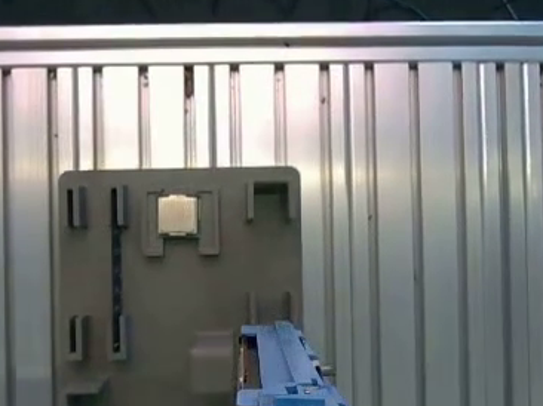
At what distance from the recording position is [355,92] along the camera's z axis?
0.54 metres

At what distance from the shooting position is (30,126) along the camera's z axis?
1.684 ft

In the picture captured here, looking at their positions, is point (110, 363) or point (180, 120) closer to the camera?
point (110, 363)

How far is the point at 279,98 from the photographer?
1.751 ft

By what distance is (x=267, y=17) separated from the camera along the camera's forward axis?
1409mm

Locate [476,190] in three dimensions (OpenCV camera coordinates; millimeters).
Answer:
(183, -11, 532)

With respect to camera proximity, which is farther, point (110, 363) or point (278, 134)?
point (278, 134)

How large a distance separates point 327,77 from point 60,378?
0.36 metres

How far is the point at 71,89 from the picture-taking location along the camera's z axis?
20.43 inches

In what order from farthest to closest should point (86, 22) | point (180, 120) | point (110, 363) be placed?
point (86, 22)
point (180, 120)
point (110, 363)

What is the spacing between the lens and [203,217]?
50.0 cm

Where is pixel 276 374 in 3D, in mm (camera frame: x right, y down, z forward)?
(1, 47, 157)

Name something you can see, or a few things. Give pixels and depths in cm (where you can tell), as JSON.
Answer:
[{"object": "grey fixture plate", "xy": [181, 285], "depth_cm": 49.9}, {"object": "disk", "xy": [291, 391]}]

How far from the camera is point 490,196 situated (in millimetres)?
532

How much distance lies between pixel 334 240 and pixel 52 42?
0.996 ft

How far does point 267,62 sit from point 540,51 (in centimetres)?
24.6

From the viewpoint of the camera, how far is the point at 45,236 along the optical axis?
1.652ft

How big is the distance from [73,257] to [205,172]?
5.30 inches
